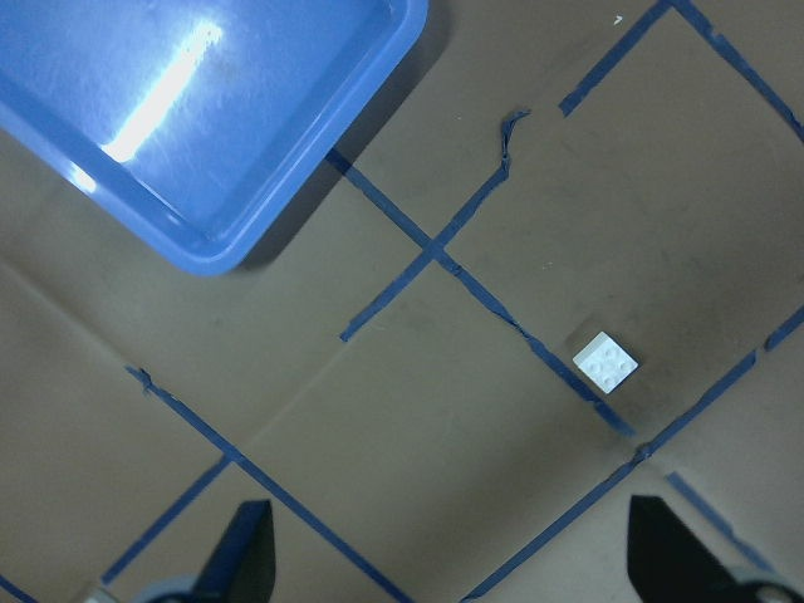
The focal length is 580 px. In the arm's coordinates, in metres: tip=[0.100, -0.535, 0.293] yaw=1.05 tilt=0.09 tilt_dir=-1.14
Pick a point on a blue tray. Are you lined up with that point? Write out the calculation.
Blue tray: pixel (189, 113)
Going straight down, the gripper lands at: (440, 313)
Error right in the picture: about -0.185 m
Error up in the picture: about 0.153 m
Picture right, in the arm's axes = (cos(yaw), sin(yaw)) = (cos(1.05), sin(1.05)) = (0.498, 0.867)
Picture up, in the arm's axes = (-sin(yaw), cos(yaw)) = (-0.867, 0.498)
Move = error right * picture right + error up * picture up = -0.185 * (0.498, 0.867) + 0.153 * (-0.867, 0.498) = (-0.225, -0.084) m
Goal = tip + move = (0.100, -0.535) + (-0.225, -0.084) = (-0.125, -0.619) m
Distance to move = sqrt((-0.225)^2 + (-0.084)^2) = 0.240 m
Lined up (within 0.02 m)? 0.240 >= 0.02, so no
